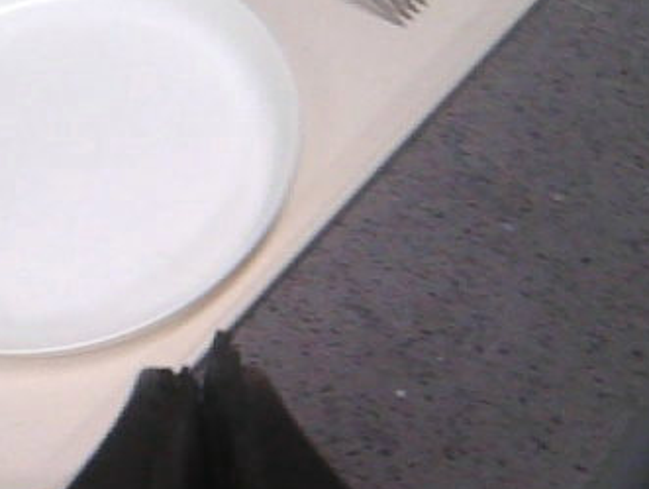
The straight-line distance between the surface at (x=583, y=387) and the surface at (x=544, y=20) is 15.6cm.
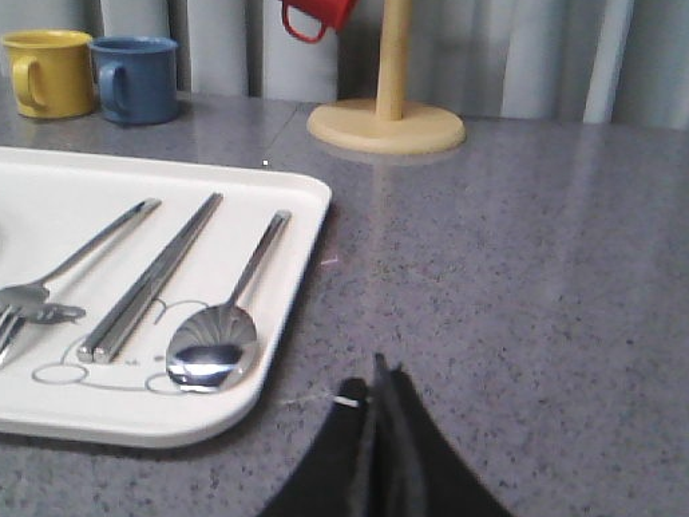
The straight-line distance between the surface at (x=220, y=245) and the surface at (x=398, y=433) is 30.8cm.
